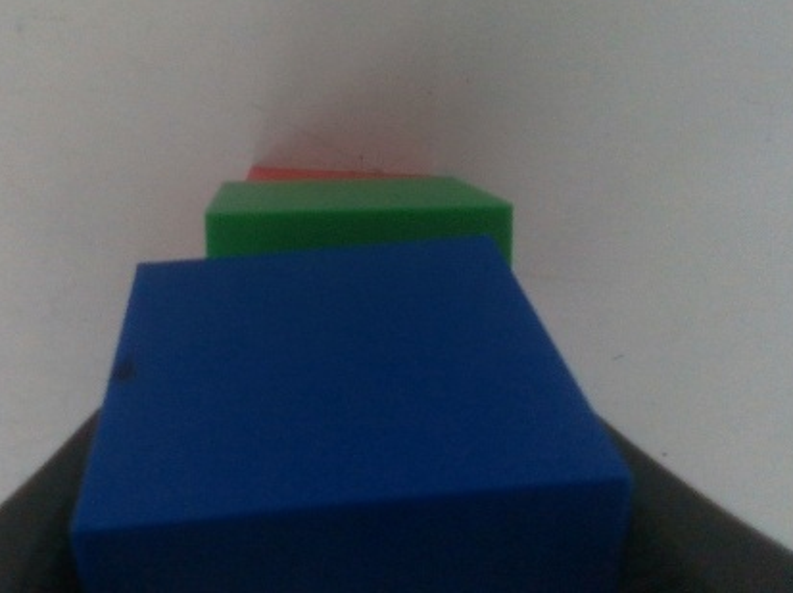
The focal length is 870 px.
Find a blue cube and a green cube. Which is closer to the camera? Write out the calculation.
Blue cube: pixel (342, 403), depth ≈ 9.9 cm
Green cube: pixel (350, 215), depth ≈ 14.2 cm
Compare the depths: 9.9 < 14.2
Closer to the camera: blue cube
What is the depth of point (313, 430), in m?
0.10
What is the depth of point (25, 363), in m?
0.23
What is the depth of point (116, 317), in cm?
22.7
